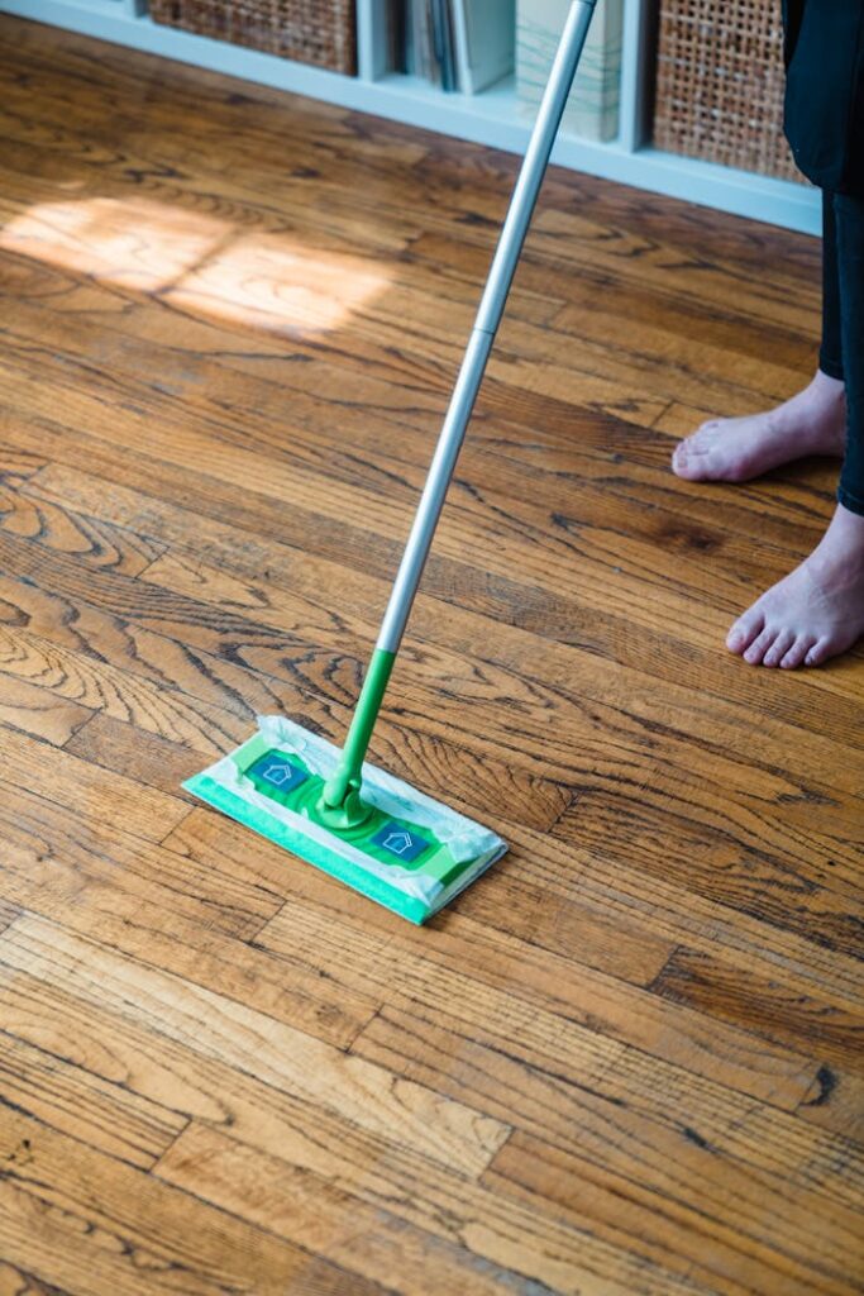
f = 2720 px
How much distance separates the camera from the disposable cleaning pad at (x=361, y=854)? Measure in m. -> 2.29 m
How long is the disposable cleaning pad at (x=361, y=854), as best you can tell? Measure in m. -> 0.24 m
